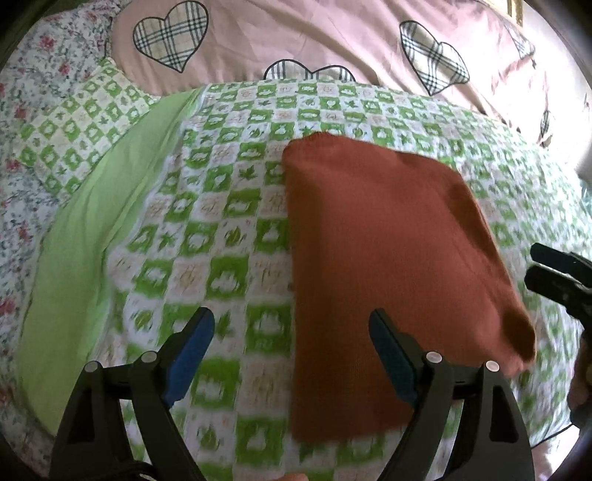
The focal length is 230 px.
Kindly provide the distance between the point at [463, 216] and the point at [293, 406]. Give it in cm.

25.2 centimeters.

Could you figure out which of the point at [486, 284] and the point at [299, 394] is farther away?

The point at [486, 284].

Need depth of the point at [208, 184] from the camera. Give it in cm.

27.1 centimeters.

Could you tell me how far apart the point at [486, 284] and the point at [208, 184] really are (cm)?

33.1 centimeters.

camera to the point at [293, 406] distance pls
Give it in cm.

13.1 centimeters.

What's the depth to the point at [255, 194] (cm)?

26.0 centimeters.

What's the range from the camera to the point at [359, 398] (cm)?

11.6 centimeters.

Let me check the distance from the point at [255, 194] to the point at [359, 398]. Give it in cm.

22.9 centimeters.

